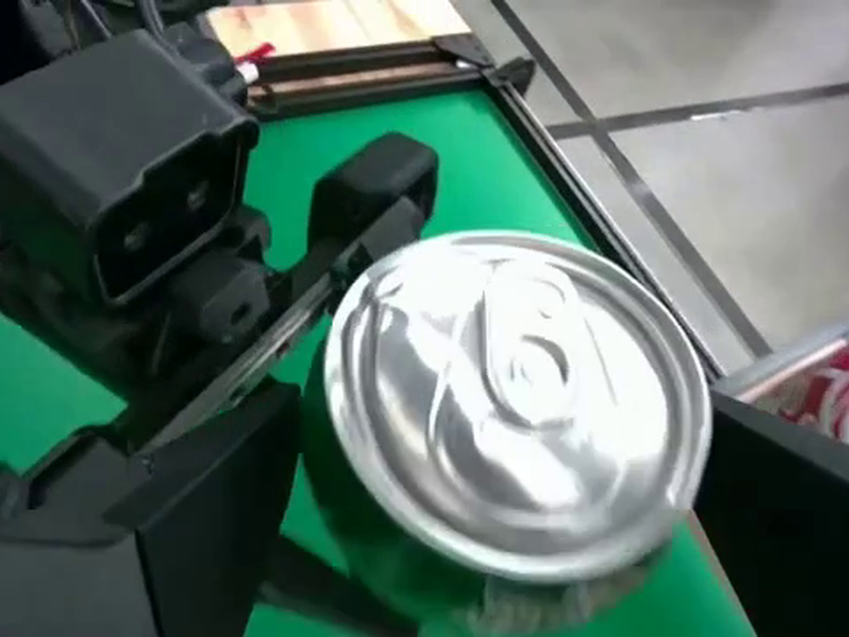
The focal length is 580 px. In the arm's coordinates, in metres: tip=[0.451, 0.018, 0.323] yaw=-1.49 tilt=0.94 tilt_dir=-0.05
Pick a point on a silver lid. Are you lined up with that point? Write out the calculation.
Silver lid: at (519, 425)
Spot straight below the gripper: (499, 412)
Error right in the image: about -0.009 m (measured in the arm's xy plane; from this camera angle, the point appears right of the landing spot)
Error up in the image: about -0.018 m
Image right, in the arm's axes = (cos(yaw), sin(yaw)) = (cos(-1.49), sin(-1.49)) = (0.081, -0.997)
Image up, in the arm's axes = (-sin(yaw), cos(yaw)) = (0.997, 0.081)
Move = error right * image right + error up * image up = -0.009 * (0.081, -0.997) + (-0.018) * (0.997, 0.081) = (-0.019, 0.008) m
Goal = tip + move = (0.451, 0.018) + (-0.019, 0.008) = (0.432, 0.026) m
Distance to move = sqrt((-0.019)^2 + 0.008^2) = 0.021 m
Lined up (within 0.02 m)? 0.021 >= 0.02, so no
